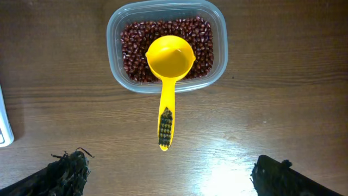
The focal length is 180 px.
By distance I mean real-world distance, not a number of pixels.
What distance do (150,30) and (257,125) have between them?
0.256 m

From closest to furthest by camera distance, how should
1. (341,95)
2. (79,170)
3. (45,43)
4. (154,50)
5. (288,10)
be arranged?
(79,170)
(154,50)
(45,43)
(288,10)
(341,95)

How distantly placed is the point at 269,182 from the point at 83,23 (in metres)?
0.330

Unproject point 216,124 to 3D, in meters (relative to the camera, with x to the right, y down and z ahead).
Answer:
(0.081, 0.048, 0.325)

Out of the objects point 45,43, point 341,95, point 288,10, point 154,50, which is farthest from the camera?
point 341,95

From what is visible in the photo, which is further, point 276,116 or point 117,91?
point 276,116

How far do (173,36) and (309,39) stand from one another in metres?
0.263

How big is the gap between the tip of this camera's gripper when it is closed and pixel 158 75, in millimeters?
151

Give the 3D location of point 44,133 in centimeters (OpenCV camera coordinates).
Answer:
(-22.4, 6.2, 30.5)

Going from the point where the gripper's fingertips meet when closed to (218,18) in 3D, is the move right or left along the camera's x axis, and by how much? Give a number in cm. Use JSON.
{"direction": "right", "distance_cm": 6.2}

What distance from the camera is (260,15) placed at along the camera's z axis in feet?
1.025

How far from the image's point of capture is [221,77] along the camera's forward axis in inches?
12.50

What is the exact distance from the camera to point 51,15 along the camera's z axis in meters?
0.288

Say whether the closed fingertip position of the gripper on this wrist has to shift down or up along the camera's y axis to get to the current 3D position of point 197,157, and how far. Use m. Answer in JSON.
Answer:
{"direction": "down", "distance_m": 0.077}

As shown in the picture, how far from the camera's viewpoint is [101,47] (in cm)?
29.8

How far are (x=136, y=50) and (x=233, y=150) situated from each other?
0.249m

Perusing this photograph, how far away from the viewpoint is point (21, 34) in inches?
11.30

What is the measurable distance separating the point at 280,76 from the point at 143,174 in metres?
0.311

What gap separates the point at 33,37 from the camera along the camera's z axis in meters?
0.289

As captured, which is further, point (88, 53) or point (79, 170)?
point (88, 53)

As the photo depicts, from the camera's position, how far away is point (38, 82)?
0.296 m

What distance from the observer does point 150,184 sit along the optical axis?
1.077 ft

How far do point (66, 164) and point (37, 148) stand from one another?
0.996ft

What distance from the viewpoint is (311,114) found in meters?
0.337

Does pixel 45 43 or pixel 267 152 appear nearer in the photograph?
pixel 45 43

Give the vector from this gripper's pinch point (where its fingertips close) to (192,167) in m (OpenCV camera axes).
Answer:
(0.038, 0.096, 0.236)

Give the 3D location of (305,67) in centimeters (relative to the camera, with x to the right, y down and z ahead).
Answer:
(25.0, -5.6, 32.7)
